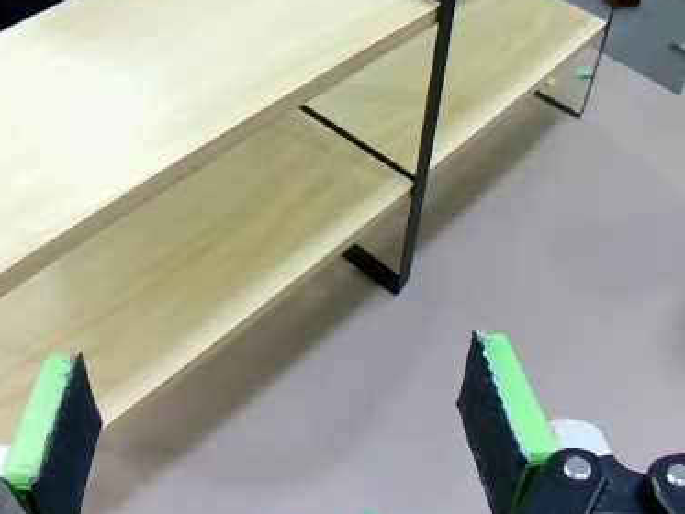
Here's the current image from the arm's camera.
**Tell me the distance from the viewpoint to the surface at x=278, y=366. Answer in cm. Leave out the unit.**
63.7

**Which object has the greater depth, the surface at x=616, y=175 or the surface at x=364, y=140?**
surface at x=616, y=175

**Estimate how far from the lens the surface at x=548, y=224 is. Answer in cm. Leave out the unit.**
76.8

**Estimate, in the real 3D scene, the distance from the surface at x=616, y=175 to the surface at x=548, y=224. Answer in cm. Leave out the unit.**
14.5

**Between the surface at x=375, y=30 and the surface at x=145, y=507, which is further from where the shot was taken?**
surface at x=145, y=507

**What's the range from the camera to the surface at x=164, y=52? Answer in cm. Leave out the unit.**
38.3

